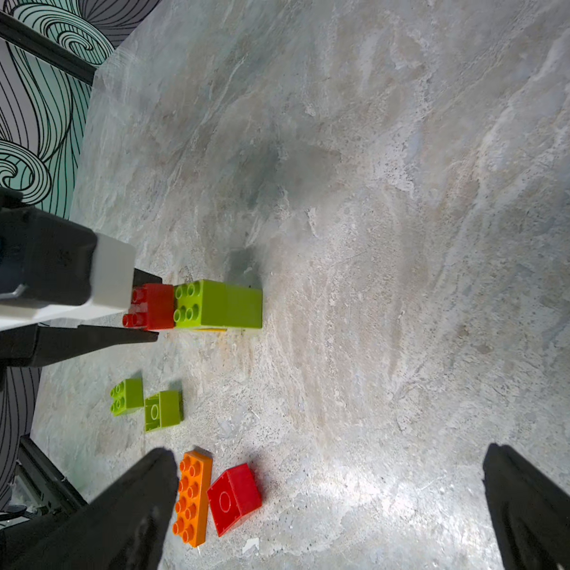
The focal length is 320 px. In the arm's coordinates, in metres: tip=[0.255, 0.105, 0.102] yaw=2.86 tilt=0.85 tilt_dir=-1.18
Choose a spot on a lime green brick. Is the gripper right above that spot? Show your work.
Lime green brick: pixel (212, 303)
Going straight down, the gripper lands at: (432, 408)
Offset right in the image ≈ -0.140 m
Offset up in the image ≈ 0.057 m
Image right, in the arm's axes = (cos(yaw), sin(yaw)) = (cos(2.86), sin(2.86)) = (-0.961, 0.278)
Image up, in the arm's axes = (-sin(yaw), cos(yaw)) = (-0.278, -0.961)
Move = offset right × image right + offset up × image up = -0.140 × (-0.961, 0.278) + 0.057 × (-0.278, -0.961) = (0.119, -0.094) m
Target = tip + move = (0.255, 0.105) + (0.119, -0.094) = (0.374, 0.011) m
Distance to move = √(0.119² + (-0.094)²) = 0.152 m
Lined up (within 0.02 m)? 0.152 ≥ 0.02, so no
